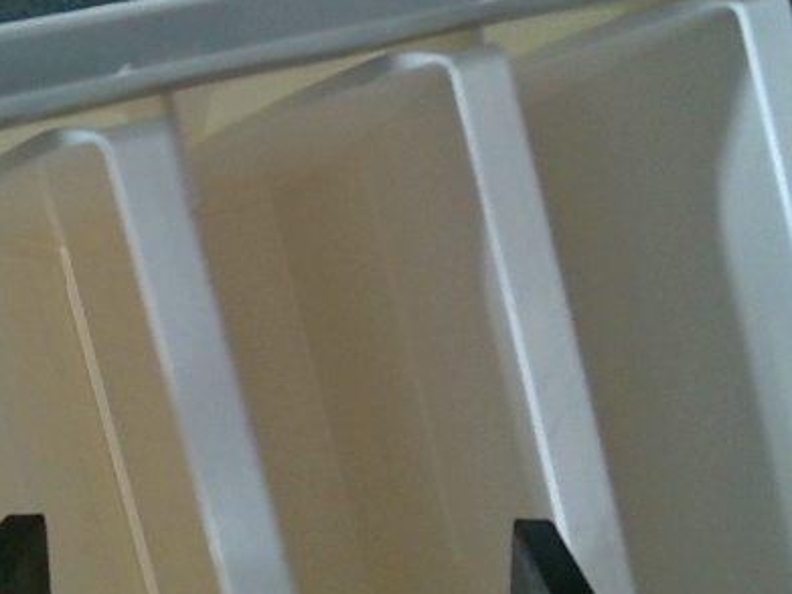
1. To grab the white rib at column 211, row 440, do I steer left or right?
That's left.
